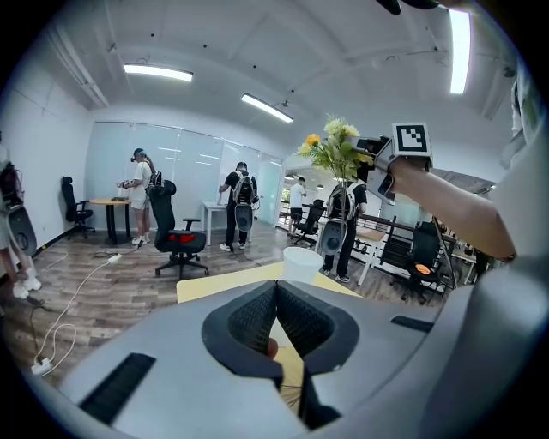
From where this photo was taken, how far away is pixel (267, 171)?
14.3 ft

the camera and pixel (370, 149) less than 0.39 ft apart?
no

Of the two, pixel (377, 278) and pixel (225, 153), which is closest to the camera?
pixel (377, 278)

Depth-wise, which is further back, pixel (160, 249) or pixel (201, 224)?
pixel (201, 224)

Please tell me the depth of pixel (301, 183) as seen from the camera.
12.3 ft

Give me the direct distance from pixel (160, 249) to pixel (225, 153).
9.9 ft

